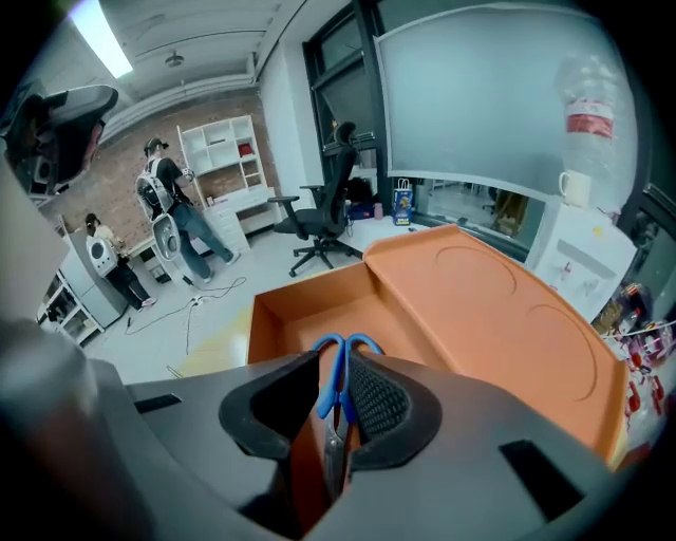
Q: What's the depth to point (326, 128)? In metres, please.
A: 1.49
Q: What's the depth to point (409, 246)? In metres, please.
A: 0.16
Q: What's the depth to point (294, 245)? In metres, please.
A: 2.02
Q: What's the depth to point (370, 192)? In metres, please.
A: 1.63
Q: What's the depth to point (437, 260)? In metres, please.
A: 0.14
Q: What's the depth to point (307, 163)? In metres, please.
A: 1.66
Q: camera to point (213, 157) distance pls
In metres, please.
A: 1.65
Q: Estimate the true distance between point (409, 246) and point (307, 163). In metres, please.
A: 2.01
